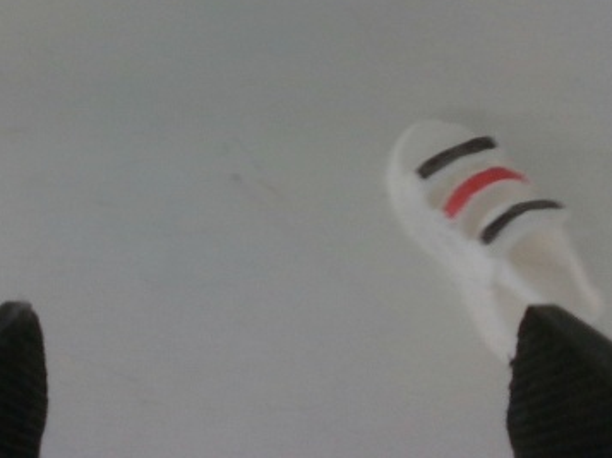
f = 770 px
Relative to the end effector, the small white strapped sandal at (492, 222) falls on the right.
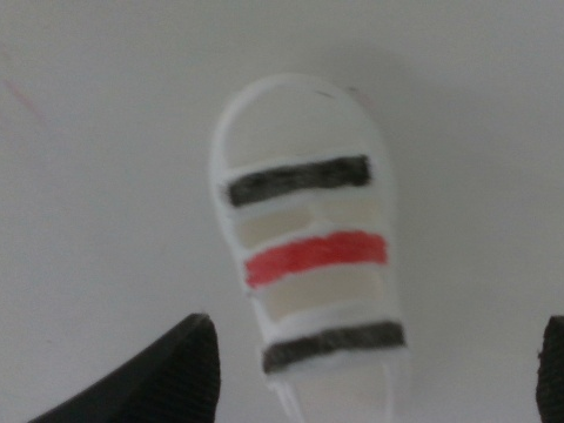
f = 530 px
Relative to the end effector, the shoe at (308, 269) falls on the left.
